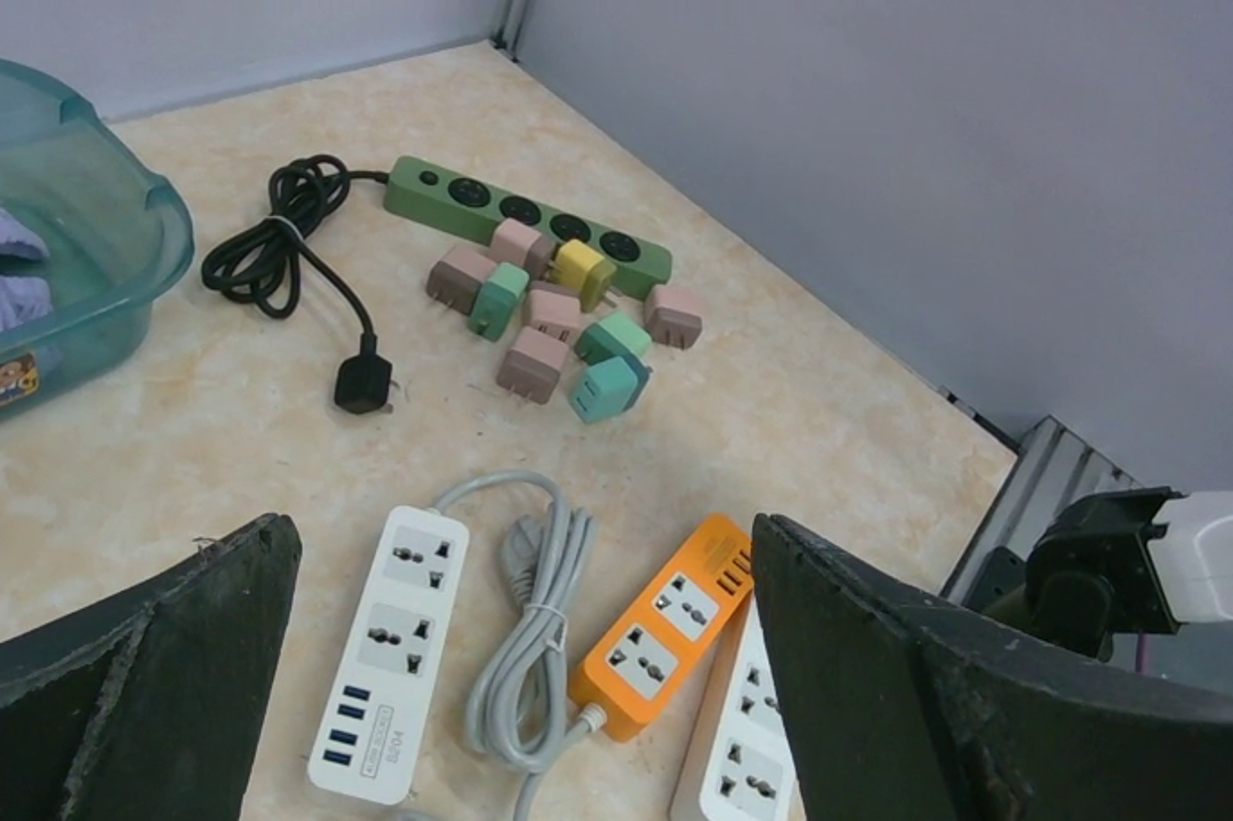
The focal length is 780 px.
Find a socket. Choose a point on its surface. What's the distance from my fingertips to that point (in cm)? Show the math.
Where the fingertips would meet: at (522, 533), depth ~ 14.9 cm
Socket: at (368, 733), depth ~ 36.8 cm
Forward = object depth - fingertip depth = 36.8 - 14.9 = 21.9 cm
Right of the fingertips ~ -7.3 cm
Down from the fingertips ~ 12.4 cm
Total distance = sqrt(forward**2 + right**2 + down**2) = sqrt(21.9**2 + (-7.3)**2 + 12.4**2) = 26.2 cm
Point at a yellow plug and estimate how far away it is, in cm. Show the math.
Position in the image: (629, 676)
Edges: (638, 600), (701, 654)
Span in the image = sqrt((701 - 638)**2 + (654 - 600)**2) = 83 px
Real span ~ 4.7 cm
Depth = focal length * real span / span in the image = 780 * 4.7 / 83 = 44.2 cm
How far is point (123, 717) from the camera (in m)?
0.08
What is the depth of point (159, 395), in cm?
48.2
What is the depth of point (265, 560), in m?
0.13
